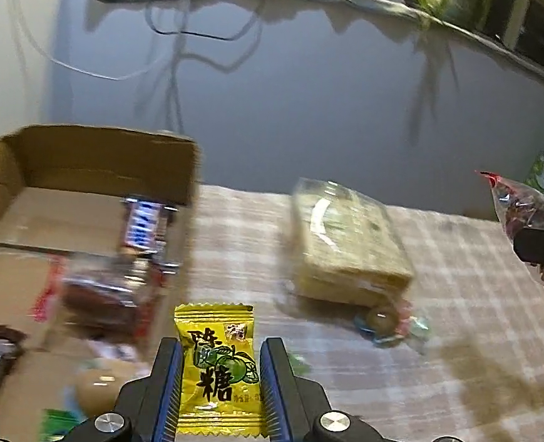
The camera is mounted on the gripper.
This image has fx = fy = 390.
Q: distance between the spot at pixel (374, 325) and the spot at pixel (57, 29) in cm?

63.2 centimetres or so.

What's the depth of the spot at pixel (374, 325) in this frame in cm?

Approximately 25.6 centimetres.

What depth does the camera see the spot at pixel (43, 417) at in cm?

I'd say 15.4 centimetres.

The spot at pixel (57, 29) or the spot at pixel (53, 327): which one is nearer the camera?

The spot at pixel (53, 327) is closest.

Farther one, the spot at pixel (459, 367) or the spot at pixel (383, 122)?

That's the spot at pixel (383, 122).

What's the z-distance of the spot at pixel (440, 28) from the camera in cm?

I'd say 66.2 centimetres.

